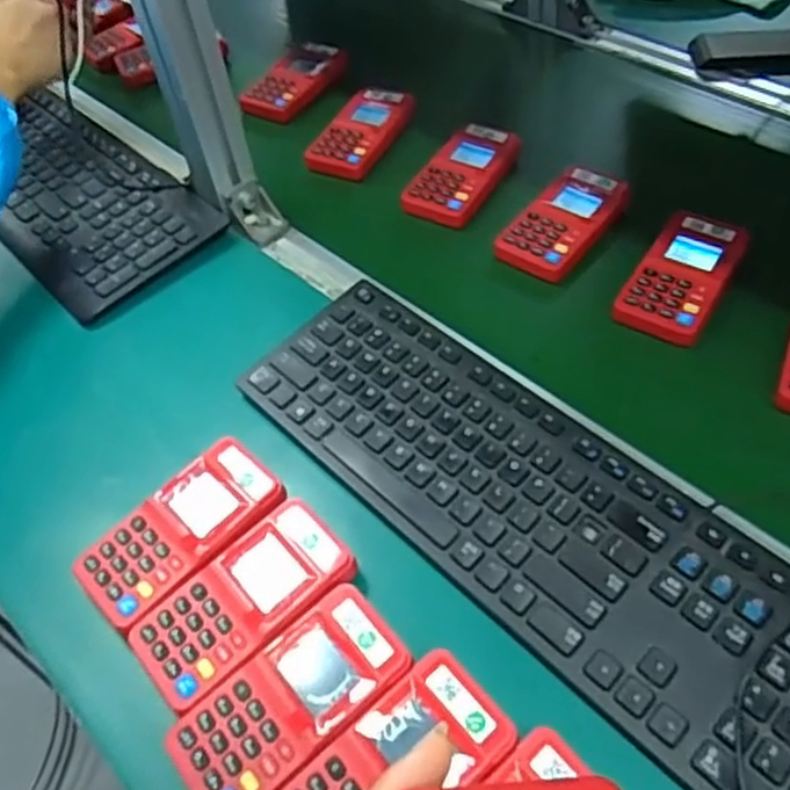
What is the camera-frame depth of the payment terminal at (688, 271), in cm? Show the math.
Edges: (712, 218), (648, 335)
Real span parallel to the image plane ≈ 10.2 cm
Apparent span = √((712 - 648)² + (335 - 218)²) = 133 px
Focal length ≈ 830 px
Distance from the camera = focal length × real span / apparent span = 830 × 10.2 / 133 = 63.7 cm
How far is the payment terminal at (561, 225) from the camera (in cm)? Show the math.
Edges: (518, 269), (611, 176)
Real span parallel to the image plane ≈ 10.7 cm
Apparent span = √((611 - 518)² + (269 - 176)²) = 132 px
Distance from the camera = focal length × real span / apparent span = 830 × 10.7 / 132 = 67.3 cm
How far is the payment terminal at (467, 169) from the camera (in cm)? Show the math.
Edges: (499, 129), (426, 219)
Real span parallel to the image plane ≈ 10.5 cm
Apparent span = √((499 - 426)² + (219 - 129)²) = 116 px
Distance from the camera = focal length × real span / apparent span = 830 × 10.5 / 116 = 75.1 cm
